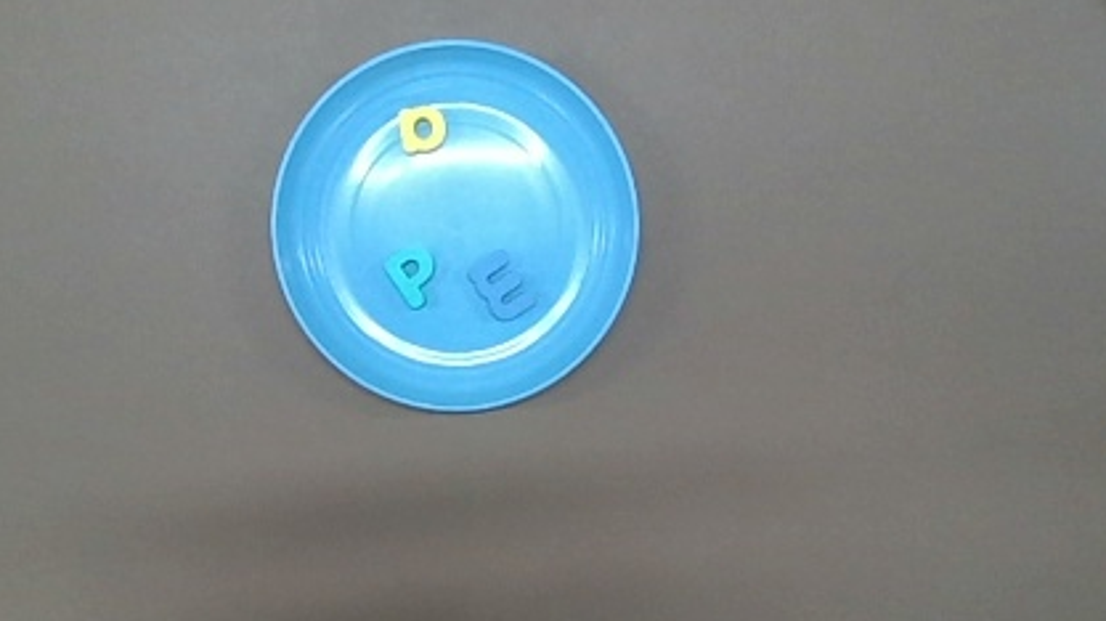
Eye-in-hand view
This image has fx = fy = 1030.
Input: How wide must the gripper open to fit around the blue plate at pixel (332, 311)?
Output: 198 mm.
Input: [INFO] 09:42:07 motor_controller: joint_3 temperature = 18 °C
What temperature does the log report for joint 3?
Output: 18 °C
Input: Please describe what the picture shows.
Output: The picture shows a round blue plate on a plain greyish-brown surface, holding a yellow, a teal and a blue letter-shaped piece.
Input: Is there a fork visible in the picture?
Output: No, there is not.
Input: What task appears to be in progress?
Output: Possibly sorting or placing toy letters
